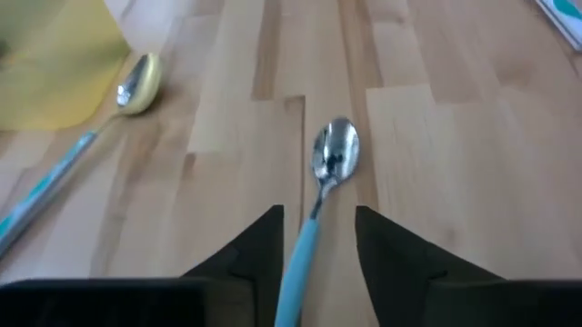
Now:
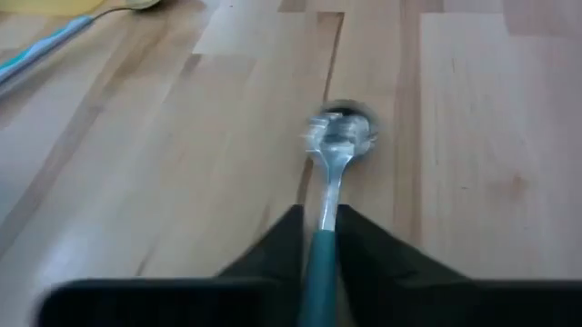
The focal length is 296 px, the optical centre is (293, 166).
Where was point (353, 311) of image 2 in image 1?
on the gripper
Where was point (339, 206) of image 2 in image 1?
on the gripper
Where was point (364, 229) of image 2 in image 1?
on the gripper
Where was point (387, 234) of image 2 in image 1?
on the gripper
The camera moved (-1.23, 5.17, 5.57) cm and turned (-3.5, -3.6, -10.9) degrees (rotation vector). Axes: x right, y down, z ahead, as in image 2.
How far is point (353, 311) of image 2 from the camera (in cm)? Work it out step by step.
Same point in image 1: it moves with the camera, so can't triangulate
Depth ≈ 8.4 cm
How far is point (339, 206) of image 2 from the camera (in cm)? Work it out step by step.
Same point in image 1: it moves with the camera, so can't triangulate
Depth ≈ 10.3 cm
